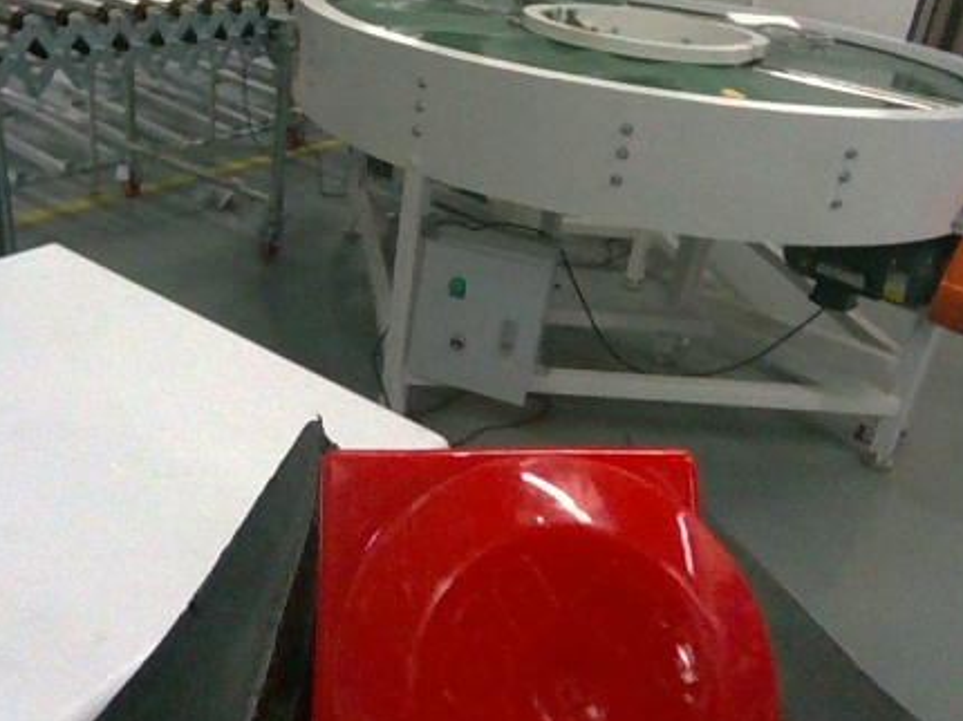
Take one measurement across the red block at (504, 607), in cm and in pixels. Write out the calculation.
Actual size: about 3.5 cm
Edges: (319, 607), (760, 607)
Apparent size = 760 - 319 = 441 px
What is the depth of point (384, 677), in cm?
6.2
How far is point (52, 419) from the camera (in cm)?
63.1
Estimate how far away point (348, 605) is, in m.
0.068
